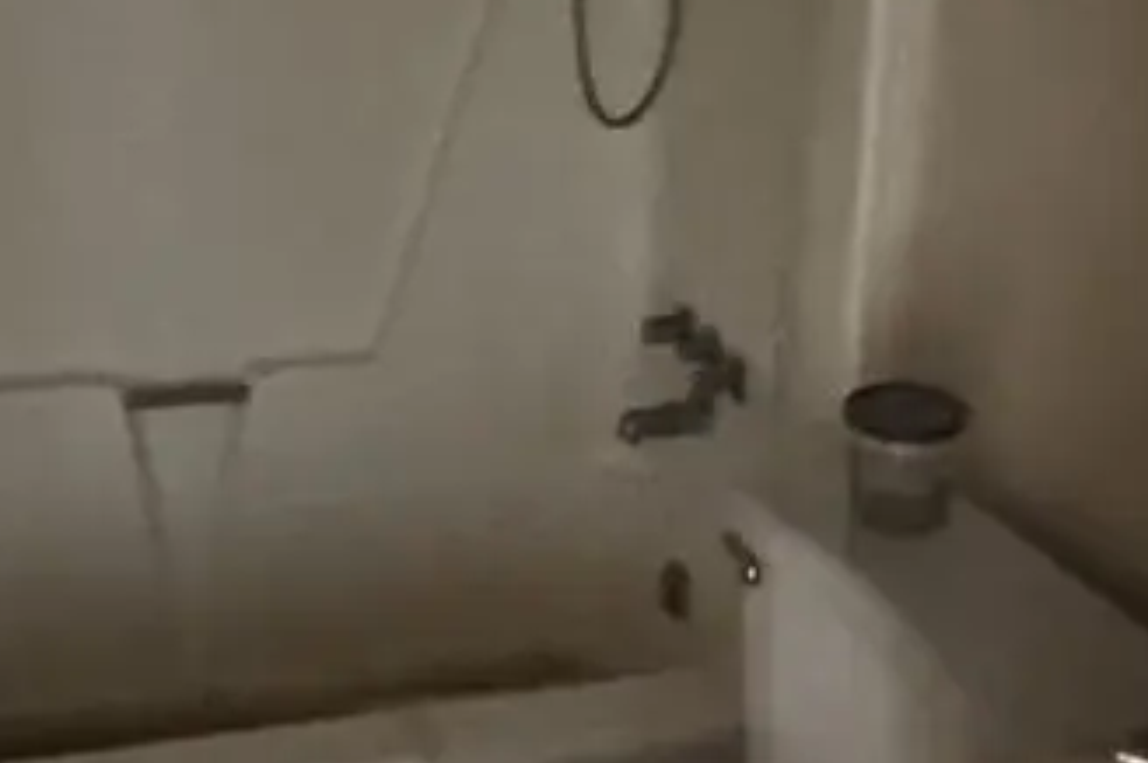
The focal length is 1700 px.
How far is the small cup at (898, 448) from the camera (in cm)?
178.1
